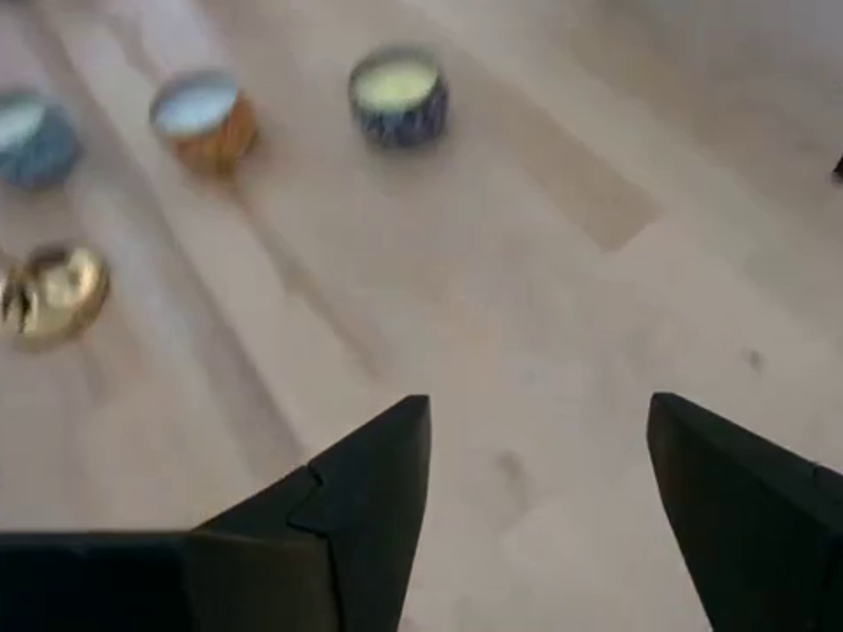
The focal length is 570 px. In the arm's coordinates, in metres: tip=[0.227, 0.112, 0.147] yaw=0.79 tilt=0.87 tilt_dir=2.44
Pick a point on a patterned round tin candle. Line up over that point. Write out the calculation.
Patterned round tin candle: at (18, 139)
Going straight down, the gripper lands at: (539, 537)
Offset right in the picture ≈ -0.313 m
Offset up in the picture ≈ 0.229 m
Picture right, in the arm's axes = (cos(yaw), sin(yaw)) = (cos(0.79), sin(0.79)) = (0.704, 0.710)
Picture up, in the arm's axes = (-sin(yaw), cos(yaw)) = (-0.710, 0.704)
Move = offset right × picture right + offset up × picture up = -0.313 × (0.704, 0.710) + 0.229 × (-0.710, 0.704) = (-0.383, -0.061) m
Goal = tip + move = (0.227, 0.112) + (-0.383, -0.061) = (-0.156, 0.051) m
Distance to move = √((-0.383)² + (-0.061)²) = 0.388 m
Lined up already (within 0.02 m)? 0.388 ≥ 0.02, so no
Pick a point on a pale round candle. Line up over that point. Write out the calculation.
Pale round candle: at (394, 86)
Going straight down, the gripper lands at: (539, 537)
Offset right in the picture ≈ -0.081 m
Offset up in the picture ≈ 0.269 m
Picture right, in the arm's axes = (cos(yaw), sin(yaw)) = (cos(0.79), sin(0.79)) = (0.704, 0.710)
Picture up, in the arm's axes = (-sin(yaw), cos(yaw)) = (-0.710, 0.704)
Move = offset right × picture right + offset up × picture up = -0.081 × (0.704, 0.710) + 0.269 × (-0.710, 0.704) = (-0.248, 0.132) m
Goal = tip + move = (0.227, 0.112) + (-0.248, 0.132) = (-0.021, 0.244) m
Distance to move = √((-0.248)² + 0.132²) = 0.281 m
Lined up already (within 0.02 m)? 0.281 ≥ 0.02, so no
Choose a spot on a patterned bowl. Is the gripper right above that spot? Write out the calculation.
Patterned bowl: at (202, 113)
Going straight down, the gripper lands at: (539, 537)
Offset right in the picture ≈ -0.198 m
Offset up in the picture ≈ 0.246 m
Picture right, in the arm's axes = (cos(yaw), sin(yaw)) = (cos(0.79), sin(0.79)) = (0.704, 0.710)
Picture up, in the arm's axes = (-sin(yaw), cos(yaw)) = (-0.710, 0.704)
Move = offset right × picture right + offset up × picture up = -0.198 × (0.704, 0.710) + 0.246 × (-0.710, 0.704) = (-0.314, 0.033) m
Goal = tip + move = (0.227, 0.112) + (-0.314, 0.033) = (-0.087, 0.145) m
Distance to move = √((-0.314)² + 0.033²) = 0.316 m
Lined up (within 0.02 m)? 0.316 ≥ 0.02, so no
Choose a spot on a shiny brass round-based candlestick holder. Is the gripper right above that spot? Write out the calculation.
Shiny brass round-based candlestick holder: at (50, 295)
Going straight down, the gripper lands at: (539, 537)
Offset right in the picture ≈ -0.272 m
Offset up in the picture ≈ 0.129 m
Picture right, in the arm's axes = (cos(yaw), sin(yaw)) = (cos(0.79), sin(0.79)) = (0.704, 0.710)
Picture up, in the arm's axes = (-sin(yaw), cos(yaw)) = (-0.710, 0.704)
Move = offset right × picture right + offset up × picture up = -0.272 × (0.704, 0.710) + 0.129 × (-0.710, 0.704) = (-0.283, -0.102) m
Goal = tip + move = (0.227, 0.112) + (-0.283, -0.102) = (-0.056, 0.010) m
Distance to move = √((-0.283)² + (-0.102)²) = 0.301 m
Lined up (within 0.02 m)? 0.301 ≥ 0.02, so no
